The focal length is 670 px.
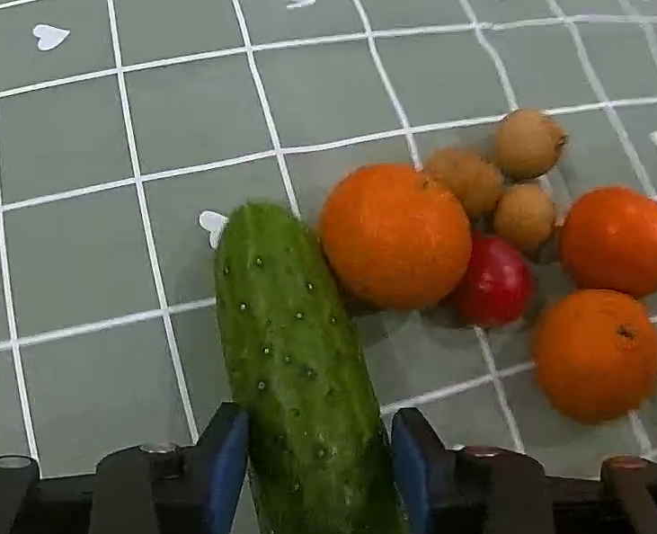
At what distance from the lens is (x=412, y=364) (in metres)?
0.214

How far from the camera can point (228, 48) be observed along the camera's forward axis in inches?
9.68

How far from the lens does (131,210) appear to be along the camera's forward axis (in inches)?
8.47

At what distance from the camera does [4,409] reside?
184mm

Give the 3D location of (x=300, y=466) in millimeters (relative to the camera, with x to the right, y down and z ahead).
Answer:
(-6, 42, 138)

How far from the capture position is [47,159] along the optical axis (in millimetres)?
216

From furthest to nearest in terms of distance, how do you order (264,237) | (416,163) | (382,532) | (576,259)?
(416,163), (576,259), (264,237), (382,532)

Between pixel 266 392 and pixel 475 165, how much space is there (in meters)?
0.115

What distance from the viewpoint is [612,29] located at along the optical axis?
0.293 m

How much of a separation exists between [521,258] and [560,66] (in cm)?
11.1

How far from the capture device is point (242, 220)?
0.188 metres

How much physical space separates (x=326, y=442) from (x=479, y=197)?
0.110 metres

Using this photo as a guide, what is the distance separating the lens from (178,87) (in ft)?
0.772

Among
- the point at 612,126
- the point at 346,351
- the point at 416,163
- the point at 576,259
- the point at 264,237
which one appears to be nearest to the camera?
the point at 346,351

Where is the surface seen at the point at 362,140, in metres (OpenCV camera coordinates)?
(0.012, -0.046, 0.240)

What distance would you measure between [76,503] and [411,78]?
0.211 meters

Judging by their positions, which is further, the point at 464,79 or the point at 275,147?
the point at 464,79

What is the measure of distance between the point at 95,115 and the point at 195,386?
0.103 m

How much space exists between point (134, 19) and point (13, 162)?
0.248ft

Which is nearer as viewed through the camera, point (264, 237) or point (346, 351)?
point (346, 351)

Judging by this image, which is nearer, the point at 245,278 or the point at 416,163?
the point at 245,278

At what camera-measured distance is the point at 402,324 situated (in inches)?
8.61

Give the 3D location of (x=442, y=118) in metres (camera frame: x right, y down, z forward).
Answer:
(0.044, -0.057, 0.251)
